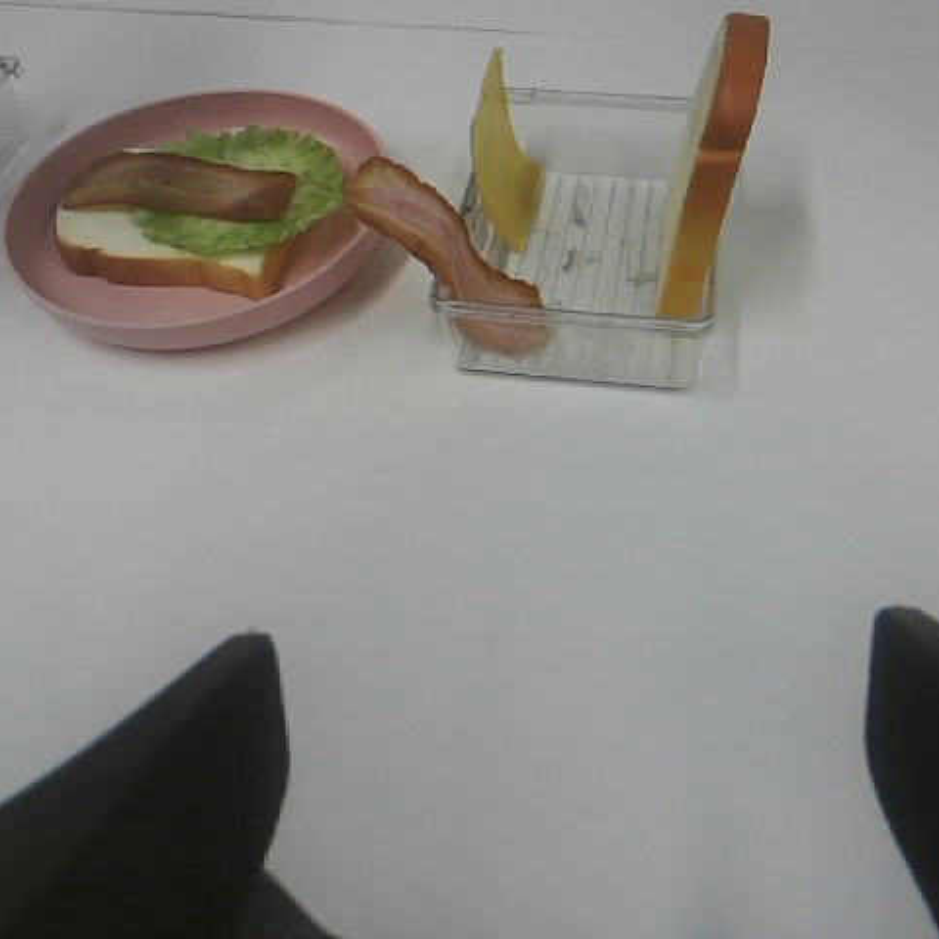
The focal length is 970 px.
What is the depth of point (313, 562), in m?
0.416
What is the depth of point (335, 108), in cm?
58.1
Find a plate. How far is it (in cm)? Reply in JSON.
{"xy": [141, 317], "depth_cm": 50.9}
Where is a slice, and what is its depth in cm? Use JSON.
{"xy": [724, 102], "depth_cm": 42.6}
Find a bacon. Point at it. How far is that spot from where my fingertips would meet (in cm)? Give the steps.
Where the fingertips would meet: at (562, 688), depth ~ 12.0 cm
Bacon: at (159, 180), depth ~ 53.4 cm
Forward = object depth - fingertip depth = 53.4 - 12.0 = 41.4 cm
Right of the fingertips ~ -21.8 cm
Down from the fingertips ~ -16.9 cm
Distance = sqrt(forward**2 + right**2 + down**2) = sqrt(41.4**2 + (-21.8)**2 + (-16.9)**2) = 49.7 cm
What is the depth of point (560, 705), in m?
0.373
